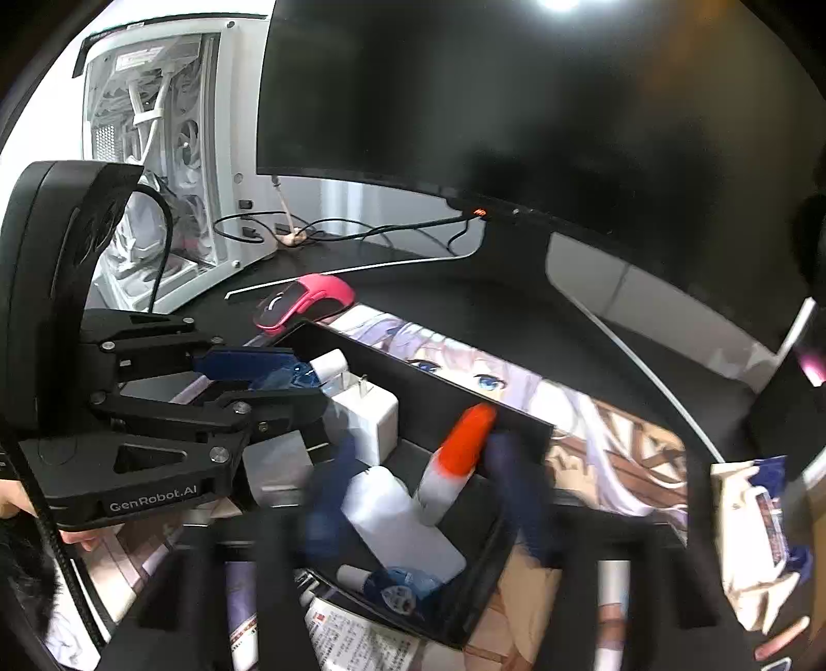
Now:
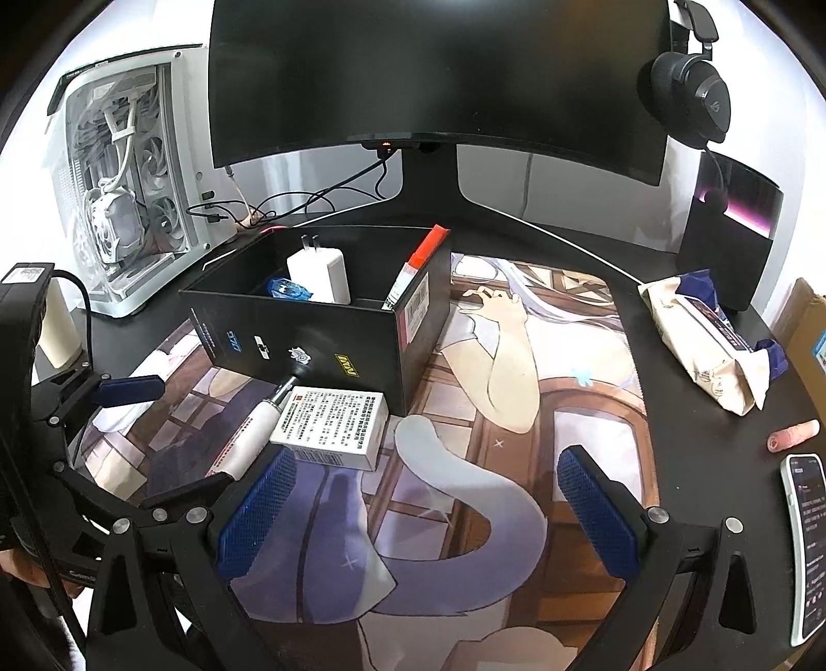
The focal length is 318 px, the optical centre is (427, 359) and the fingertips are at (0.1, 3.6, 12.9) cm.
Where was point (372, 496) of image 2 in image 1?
out of view
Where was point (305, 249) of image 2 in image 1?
[353, 383]
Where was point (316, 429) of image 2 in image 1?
[339, 663]
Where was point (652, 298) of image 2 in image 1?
[725, 490]
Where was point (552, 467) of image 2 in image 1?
out of view
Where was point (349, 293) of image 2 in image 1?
[398, 439]
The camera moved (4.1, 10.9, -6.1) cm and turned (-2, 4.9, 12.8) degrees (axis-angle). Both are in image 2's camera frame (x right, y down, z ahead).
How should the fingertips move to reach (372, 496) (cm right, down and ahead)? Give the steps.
Match in image 1: out of view, so can't triangulate
Depth ≈ 14.7 cm
Right of the camera ≈ -2.7 cm
Down from the camera ≈ 6.9 cm
From the fingertips = (right, down, depth) - fingertips = (-2.7, 6.9, 14.7) - (0.1, 3.6, 12.9) = (-2.8, 3.3, 1.8) cm
If I closed now, would that point be between the fingertips? no
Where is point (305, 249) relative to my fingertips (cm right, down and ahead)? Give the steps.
Match in image 1: (353, 383)
Lens distortion: too large to triangulate
Depth ≈ 23.7 cm
Right of the camera ≈ -10.1 cm
Down from the camera ≈ -9.1 cm
From the fingertips = (right, down, depth) - fingertips = (-10.1, -9.1, 23.7) - (0.1, 3.6, 12.9) = (-10.2, -12.7, 10.8) cm
If I closed now, would that point be between the fingertips? no
